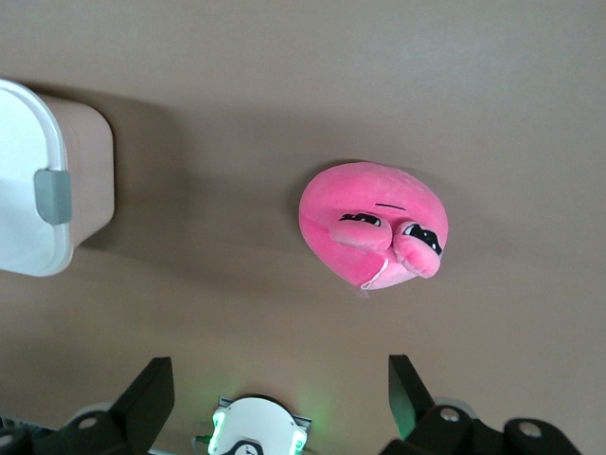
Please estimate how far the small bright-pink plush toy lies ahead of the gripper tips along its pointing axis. 203 mm
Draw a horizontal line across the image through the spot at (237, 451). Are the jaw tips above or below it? above
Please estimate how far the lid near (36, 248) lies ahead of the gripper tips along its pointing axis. 297 mm
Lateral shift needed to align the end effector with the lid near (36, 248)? 324 mm to the left
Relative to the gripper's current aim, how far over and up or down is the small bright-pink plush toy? 80 mm to the right and 42 mm up
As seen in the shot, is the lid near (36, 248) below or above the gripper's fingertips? above
